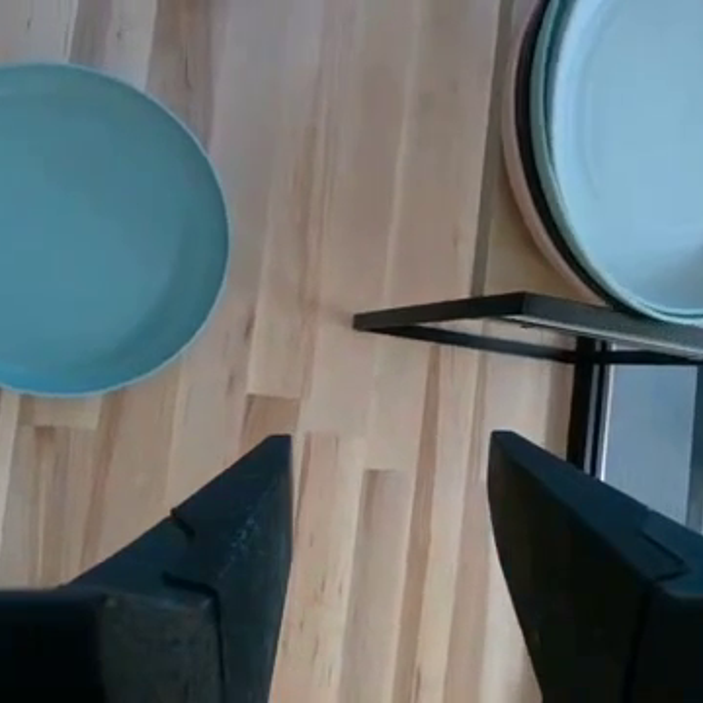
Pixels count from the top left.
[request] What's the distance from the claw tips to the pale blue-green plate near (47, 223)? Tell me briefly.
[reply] 324 mm.
